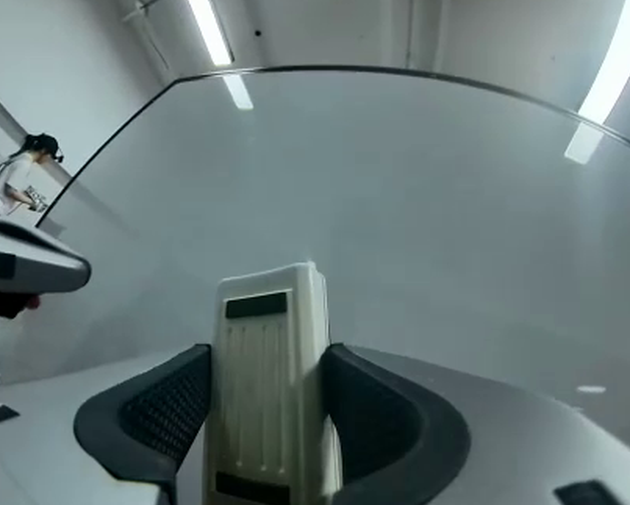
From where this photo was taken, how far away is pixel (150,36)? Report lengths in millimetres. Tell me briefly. The range from the camera to pixel (150,36) is 1535 millimetres.
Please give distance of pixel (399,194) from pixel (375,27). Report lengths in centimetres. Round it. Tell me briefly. Between pixel (399,194) and pixel (375,27), the distance is 212 centimetres.
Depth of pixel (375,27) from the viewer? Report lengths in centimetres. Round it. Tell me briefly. The range from the camera to pixel (375,27) is 139 centimetres.
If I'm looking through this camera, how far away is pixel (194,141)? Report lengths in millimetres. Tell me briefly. Looking through the camera, pixel (194,141) is about 298 millimetres away.
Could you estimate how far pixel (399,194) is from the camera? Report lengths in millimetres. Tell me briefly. In this image, the depth of pixel (399,194) is roughly 215 millimetres.
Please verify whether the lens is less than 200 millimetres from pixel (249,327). yes
